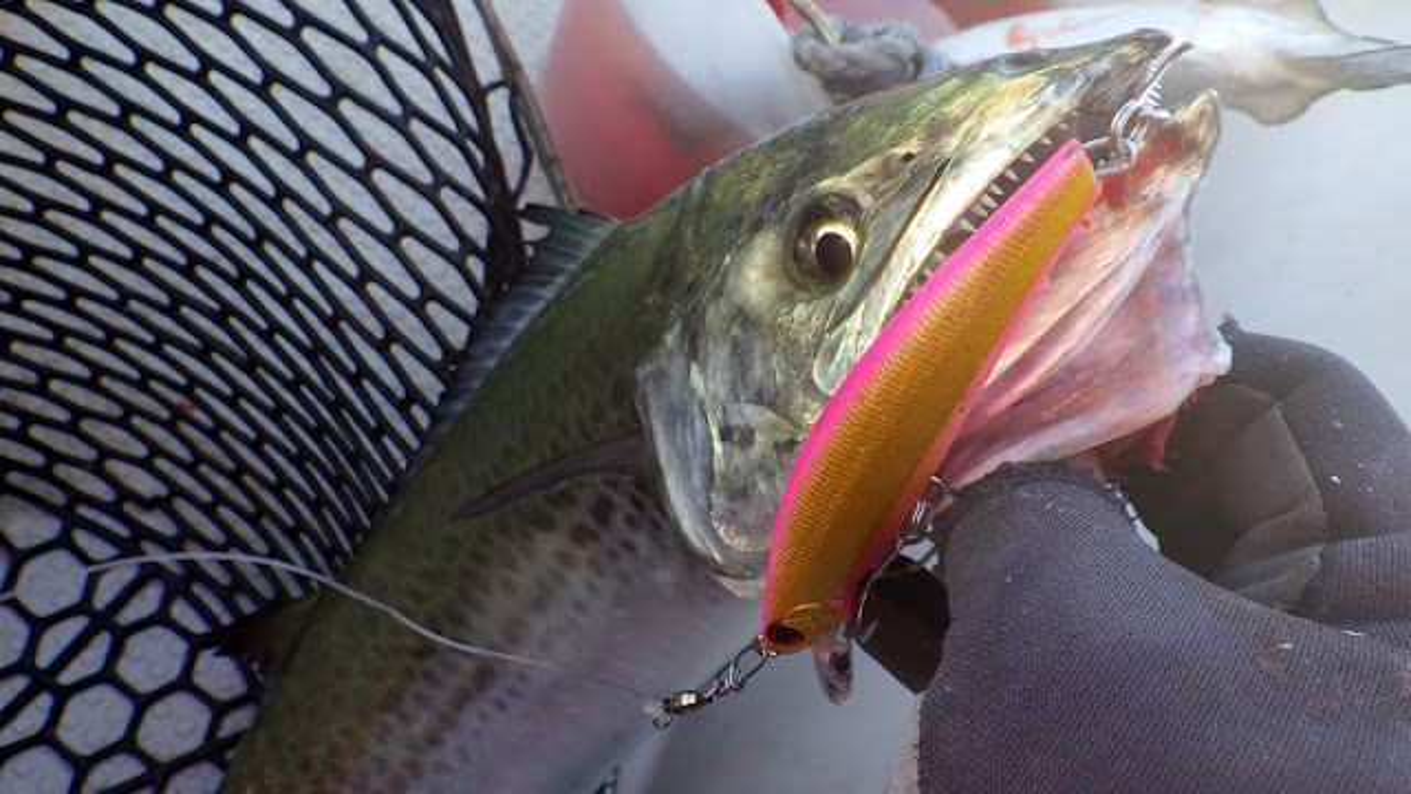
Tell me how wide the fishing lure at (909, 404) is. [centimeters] I'd say 1.9 cm.
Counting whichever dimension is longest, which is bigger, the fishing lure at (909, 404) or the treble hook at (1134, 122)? the fishing lure
